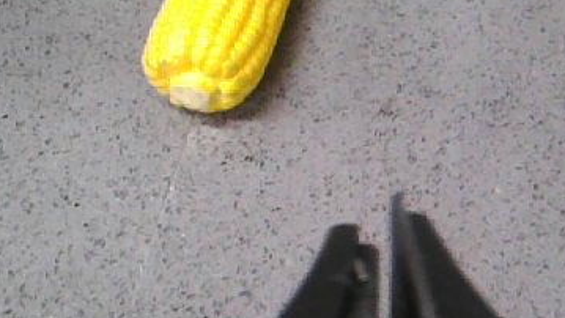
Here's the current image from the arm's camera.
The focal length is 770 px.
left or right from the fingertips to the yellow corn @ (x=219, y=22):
left
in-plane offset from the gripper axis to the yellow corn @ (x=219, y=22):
6.5 centimetres to the left / 2.4 centimetres down
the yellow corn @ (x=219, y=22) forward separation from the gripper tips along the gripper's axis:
20.7 centimetres
